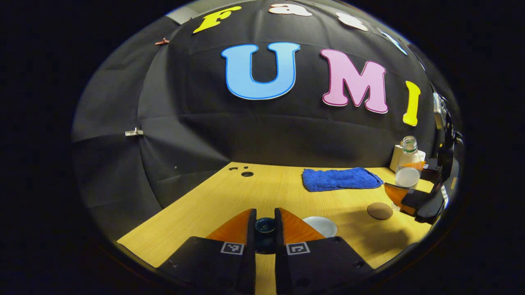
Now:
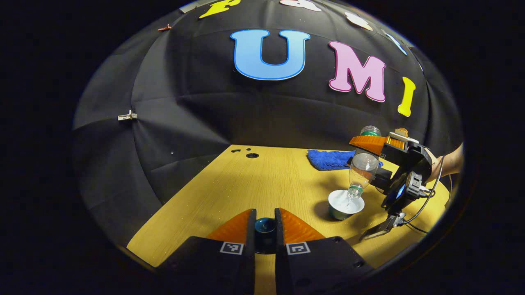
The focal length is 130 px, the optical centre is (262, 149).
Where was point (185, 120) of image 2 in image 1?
[187, 137]
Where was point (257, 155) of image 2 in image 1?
[252, 173]
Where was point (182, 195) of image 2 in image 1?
[176, 206]
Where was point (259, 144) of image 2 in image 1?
[257, 162]
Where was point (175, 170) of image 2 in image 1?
[178, 183]
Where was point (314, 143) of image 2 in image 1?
[312, 161]
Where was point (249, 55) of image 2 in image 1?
[240, 74]
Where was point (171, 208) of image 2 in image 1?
[165, 216]
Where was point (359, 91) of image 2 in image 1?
[357, 103]
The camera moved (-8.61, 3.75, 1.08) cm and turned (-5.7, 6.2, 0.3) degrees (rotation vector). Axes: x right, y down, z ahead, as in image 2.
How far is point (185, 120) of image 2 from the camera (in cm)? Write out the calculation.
Match in image 1: (187, 137)
Lens distortion: too large to triangulate
Depth: about 53.7 cm
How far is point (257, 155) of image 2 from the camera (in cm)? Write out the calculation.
Match in image 1: (252, 173)
Lens distortion: small
Corrected for the turn = (252, 173) rotated by (5.7, -6.2, -0.3) degrees = (238, 160)
Parallax in x = 238 - 257 = -19 px
Pixels from centre = 238 - 262 = -24 px
Depth = (focal length * move right - pixels from centre * move ahead) / parallax = (130 * (-8.61) - (-24) * 1.08) / (-19) = (-1119.3 - (-25.92)) / (-19) = -1093.38 / (-19) = 57.5 cm
